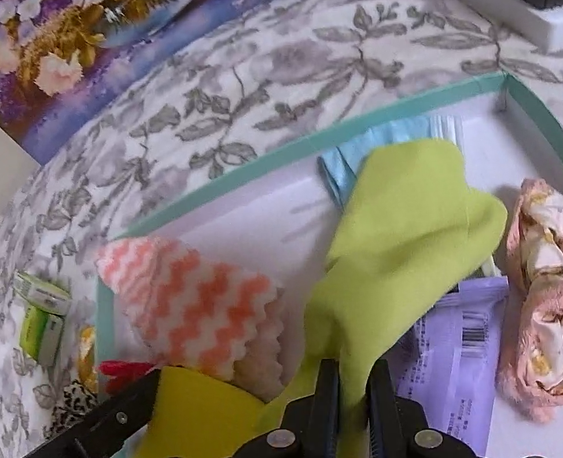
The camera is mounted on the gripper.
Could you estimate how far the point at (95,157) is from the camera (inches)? about 15.5 inches
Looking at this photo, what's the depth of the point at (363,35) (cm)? about 26.9 centimeters
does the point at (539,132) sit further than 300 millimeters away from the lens no
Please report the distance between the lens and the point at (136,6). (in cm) about 36.4 centimeters
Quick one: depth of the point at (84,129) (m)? about 0.464 meters
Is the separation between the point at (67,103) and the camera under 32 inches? yes
